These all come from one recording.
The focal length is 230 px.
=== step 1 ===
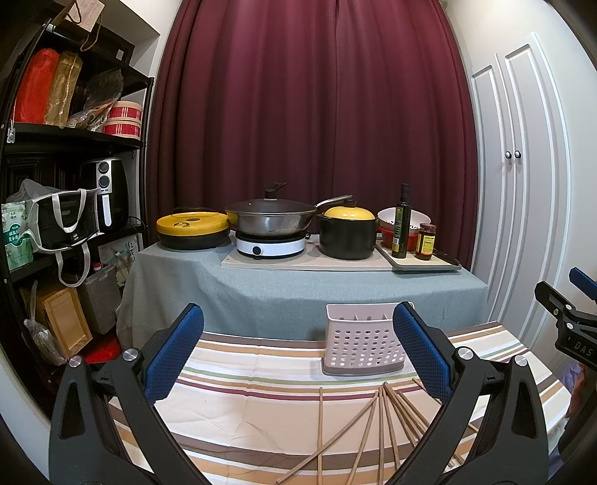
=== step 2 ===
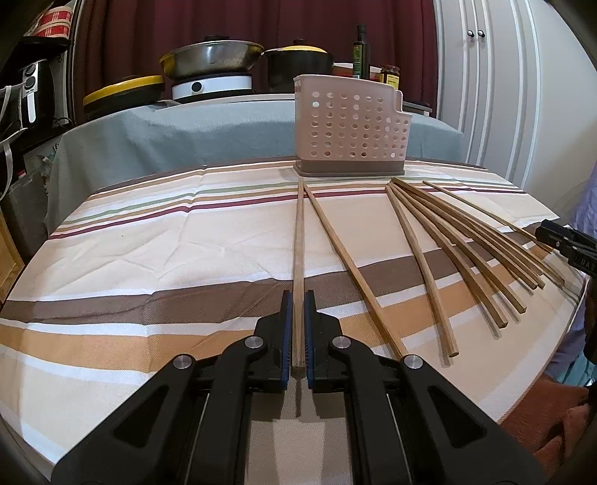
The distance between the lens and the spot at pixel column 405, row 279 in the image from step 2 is 149 mm.
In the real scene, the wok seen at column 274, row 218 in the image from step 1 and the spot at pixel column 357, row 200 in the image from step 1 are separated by 558 mm, point to point.
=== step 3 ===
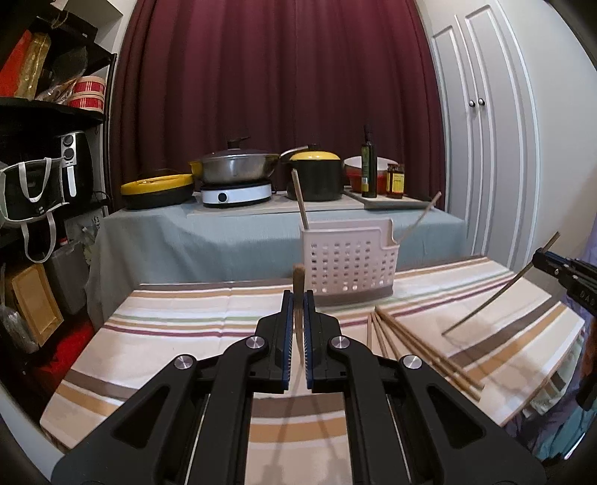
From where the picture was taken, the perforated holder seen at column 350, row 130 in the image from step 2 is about 291 mm away.
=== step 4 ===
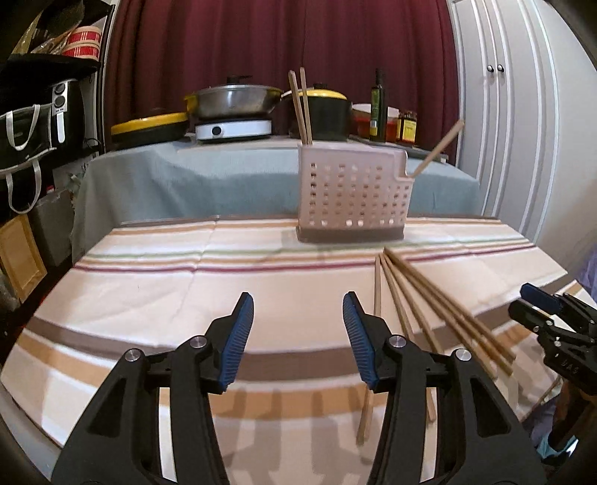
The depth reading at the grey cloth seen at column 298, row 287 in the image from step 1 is 671 mm.
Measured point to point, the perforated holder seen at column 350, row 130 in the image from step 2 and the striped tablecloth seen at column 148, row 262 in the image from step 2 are 292 mm apart.
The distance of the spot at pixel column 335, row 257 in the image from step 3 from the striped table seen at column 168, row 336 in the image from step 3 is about 320 mm.
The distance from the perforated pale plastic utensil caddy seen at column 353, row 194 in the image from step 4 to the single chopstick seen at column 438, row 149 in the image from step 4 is 157 mm.
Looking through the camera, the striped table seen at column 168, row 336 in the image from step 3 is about 319 mm away.
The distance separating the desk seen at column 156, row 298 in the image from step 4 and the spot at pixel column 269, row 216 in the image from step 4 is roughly 275 mm.
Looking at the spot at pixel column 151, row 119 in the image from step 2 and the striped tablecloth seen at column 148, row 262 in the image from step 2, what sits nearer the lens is the striped tablecloth seen at column 148, row 262 in the image from step 2.
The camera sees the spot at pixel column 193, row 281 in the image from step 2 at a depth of 146 mm.
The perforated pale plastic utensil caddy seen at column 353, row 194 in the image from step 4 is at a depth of 326 mm.
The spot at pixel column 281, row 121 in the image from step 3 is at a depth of 1060 mm.
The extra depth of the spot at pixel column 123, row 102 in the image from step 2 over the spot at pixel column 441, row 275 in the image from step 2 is 257 mm.
